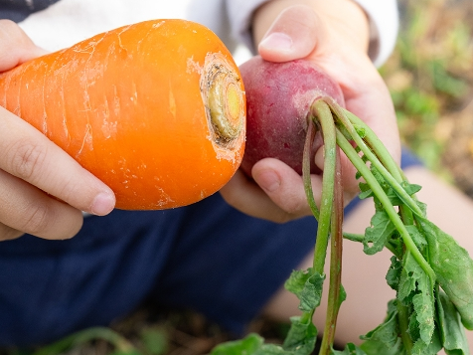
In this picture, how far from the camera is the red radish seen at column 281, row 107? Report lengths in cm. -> 32.2 centimetres
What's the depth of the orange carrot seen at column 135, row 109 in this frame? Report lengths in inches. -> 11.8 inches
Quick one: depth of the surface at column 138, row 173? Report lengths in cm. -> 30.7 centimetres
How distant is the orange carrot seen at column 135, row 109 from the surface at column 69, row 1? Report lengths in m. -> 0.086 metres
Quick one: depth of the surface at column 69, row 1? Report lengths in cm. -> 36.6 centimetres
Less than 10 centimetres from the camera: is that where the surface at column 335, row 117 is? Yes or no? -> No
